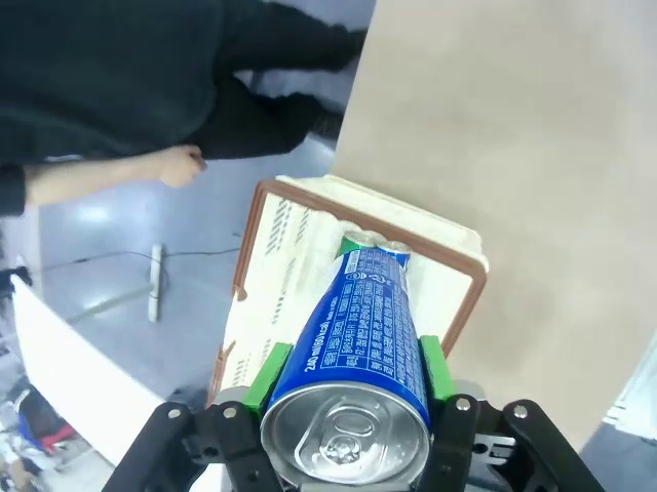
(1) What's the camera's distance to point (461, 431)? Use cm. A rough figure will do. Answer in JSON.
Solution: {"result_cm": 9}
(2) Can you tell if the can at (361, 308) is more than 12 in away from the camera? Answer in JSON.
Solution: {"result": false}
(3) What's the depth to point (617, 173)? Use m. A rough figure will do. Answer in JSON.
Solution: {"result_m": 0.40}
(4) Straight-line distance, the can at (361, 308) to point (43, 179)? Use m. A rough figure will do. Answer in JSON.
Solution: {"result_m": 0.62}
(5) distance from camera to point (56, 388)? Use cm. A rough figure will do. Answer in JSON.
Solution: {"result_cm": 119}
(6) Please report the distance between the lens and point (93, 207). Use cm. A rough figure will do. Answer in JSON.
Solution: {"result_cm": 209}
